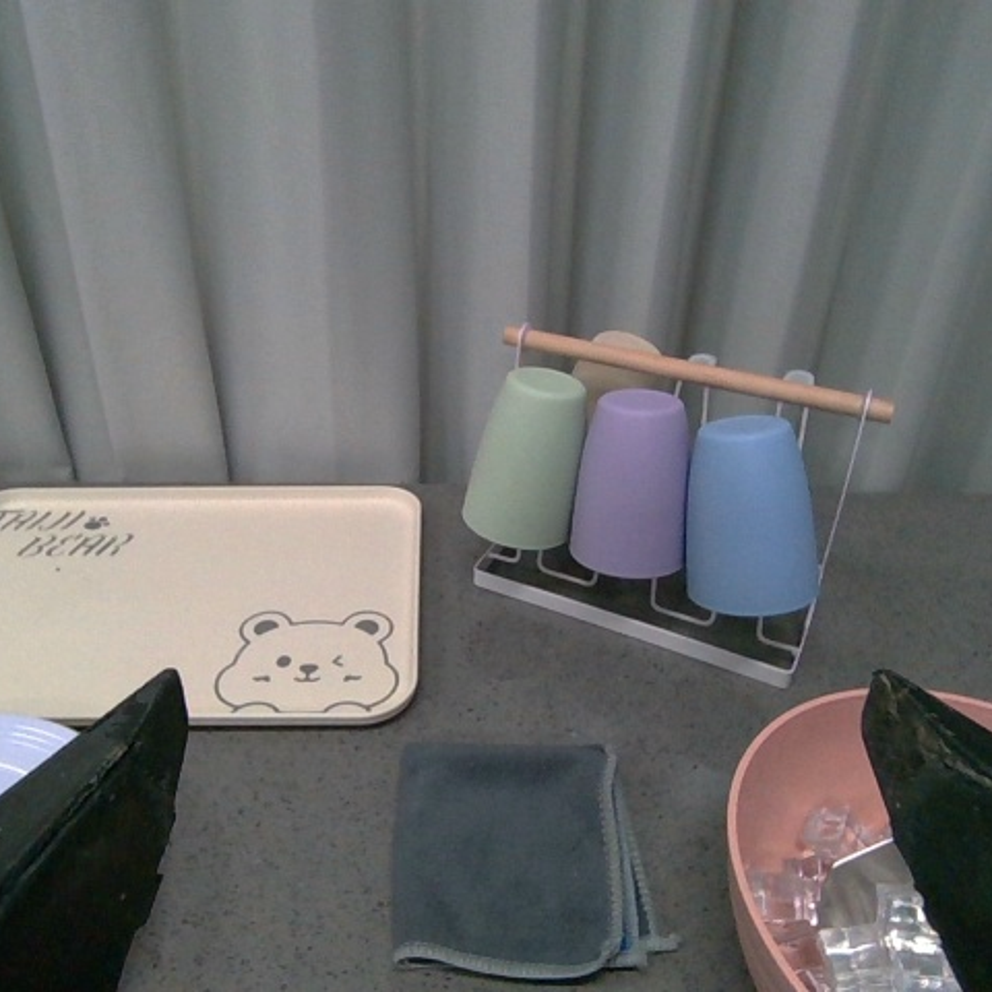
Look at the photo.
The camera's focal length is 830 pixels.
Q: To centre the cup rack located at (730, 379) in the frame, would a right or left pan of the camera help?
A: right
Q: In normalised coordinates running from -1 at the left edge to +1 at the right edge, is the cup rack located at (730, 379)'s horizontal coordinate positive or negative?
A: positive
